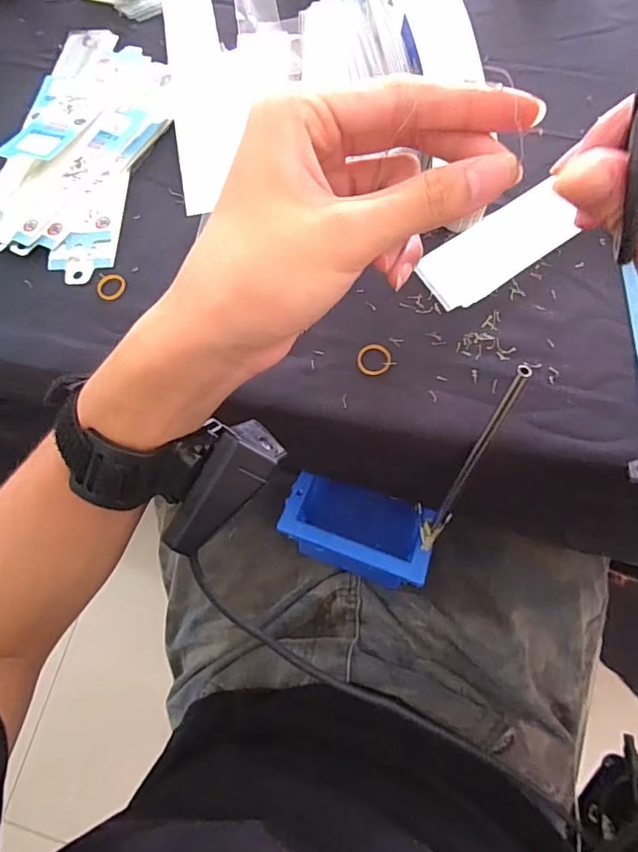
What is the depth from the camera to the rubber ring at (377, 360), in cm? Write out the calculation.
Edges: (355, 362), (393, 362)
True size across the line of sight ~ 2.4 cm
Size in the image = 393 - 355 = 38 px
Focal length ~ 490 px
Distance from the camera = focal length * true size / size in the image = 490 * 2.4 / 38 = 30.9 cm
